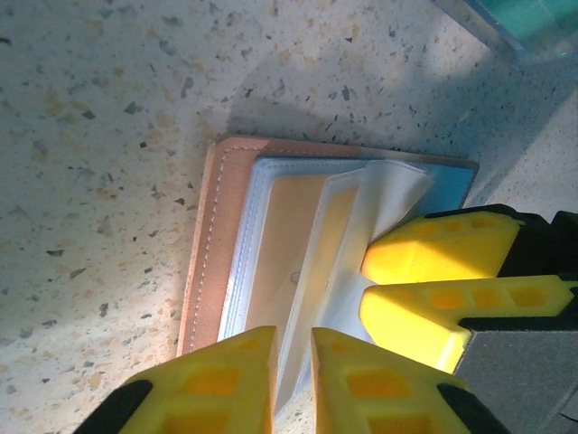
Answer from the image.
does the camera sit more than 30 cm from the spot at column 506, row 272
Write 1 for yes and 0 for no.
=> 0
how much deeper in the frame is the spot at column 156, row 145 than the spot at column 422, row 380
[cm]
=> Approx. 2.1 cm
Say which is nearer to the lens: the spot at column 532, row 196 or the spot at column 465, row 180.
=> The spot at column 465, row 180
Distance, the spot at column 156, row 145 to the spot at column 422, row 380, in cm?
=> Approx. 7.6 cm
What's the z-distance of the spot at column 88, row 79 from the camera, in cm?
=> Approx. 7.1 cm
I'd like the distance from the camera to the spot at column 573, row 124. [cm]
=> Approx. 28.0 cm
